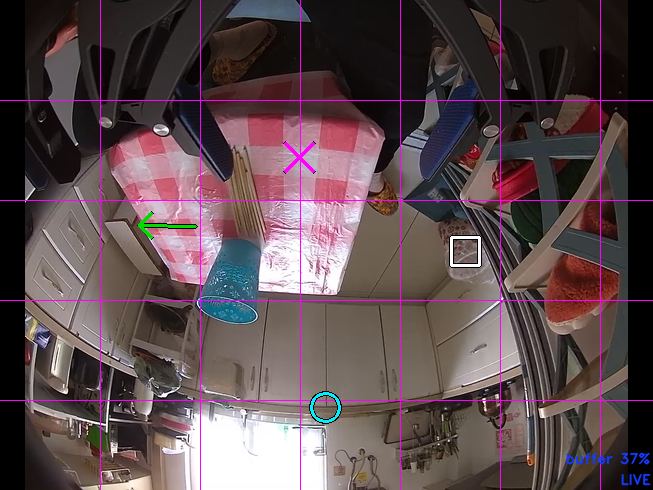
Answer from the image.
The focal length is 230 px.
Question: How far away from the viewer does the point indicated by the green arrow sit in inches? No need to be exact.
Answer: 29 inches.

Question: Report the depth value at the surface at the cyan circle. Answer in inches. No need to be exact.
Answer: 41 inches.

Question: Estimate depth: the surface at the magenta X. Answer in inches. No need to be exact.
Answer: 14 inches.

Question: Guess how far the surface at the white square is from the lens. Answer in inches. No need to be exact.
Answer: 33 inches.

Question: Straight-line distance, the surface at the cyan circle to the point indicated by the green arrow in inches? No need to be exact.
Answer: 50 inches.

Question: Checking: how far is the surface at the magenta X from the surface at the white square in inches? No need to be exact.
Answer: 32 inches.

